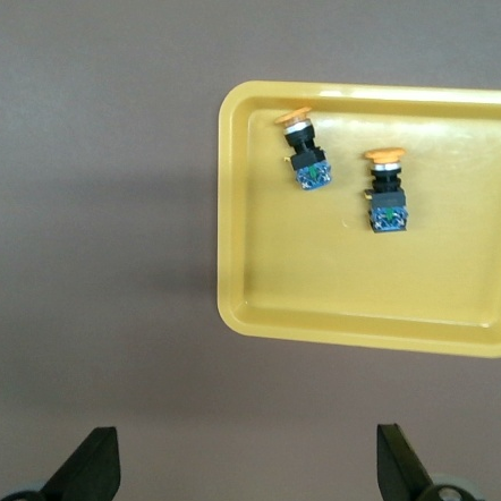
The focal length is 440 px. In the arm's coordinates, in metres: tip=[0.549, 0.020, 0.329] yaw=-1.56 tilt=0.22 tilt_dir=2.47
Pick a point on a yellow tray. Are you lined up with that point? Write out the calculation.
Yellow tray: at (451, 283)
Where the gripper would land: (306, 243)
Offset right in the image ~ 0.158 m
Offset up in the image ~ -0.043 m
Image right, in the arm's axes = (cos(yaw), sin(yaw)) = (cos(-1.56), sin(-1.56)) = (0.011, -1.000)
Image up, in the arm's axes = (-sin(yaw), cos(yaw)) = (1.000, 0.011)
Move = offset right * image right + offset up * image up = 0.158 * (0.011, -1.000) + (-0.043) * (1.000, 0.011) = (-0.041, -0.158) m
Goal = tip + move = (0.549, 0.020) + (-0.041, -0.158) = (0.508, -0.138) m
Distance to move = sqrt((-0.041)**2 + (-0.158)**2) = 0.163 m
Lined up (within 0.02 m)? 0.163 >= 0.02, so no
